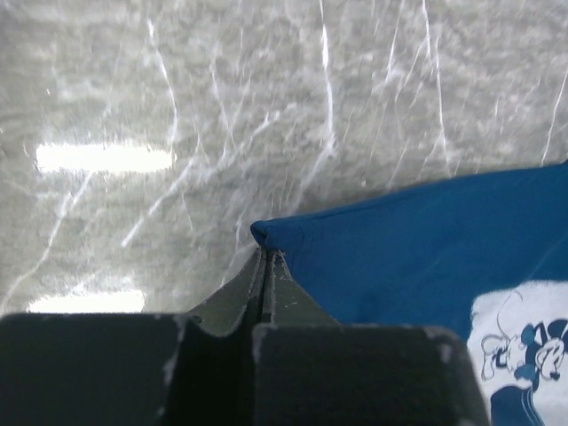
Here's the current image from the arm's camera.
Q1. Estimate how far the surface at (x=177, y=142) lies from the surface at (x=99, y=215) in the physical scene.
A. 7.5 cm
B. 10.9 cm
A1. A.

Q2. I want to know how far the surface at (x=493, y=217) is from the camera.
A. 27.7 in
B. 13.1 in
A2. B.

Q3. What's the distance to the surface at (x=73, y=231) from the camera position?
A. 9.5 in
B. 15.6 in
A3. A.

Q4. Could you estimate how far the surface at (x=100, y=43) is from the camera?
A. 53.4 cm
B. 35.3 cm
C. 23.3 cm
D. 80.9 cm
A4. C.

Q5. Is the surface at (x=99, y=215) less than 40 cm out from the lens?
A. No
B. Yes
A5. B.

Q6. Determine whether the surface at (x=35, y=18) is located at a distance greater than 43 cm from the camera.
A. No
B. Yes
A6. A.

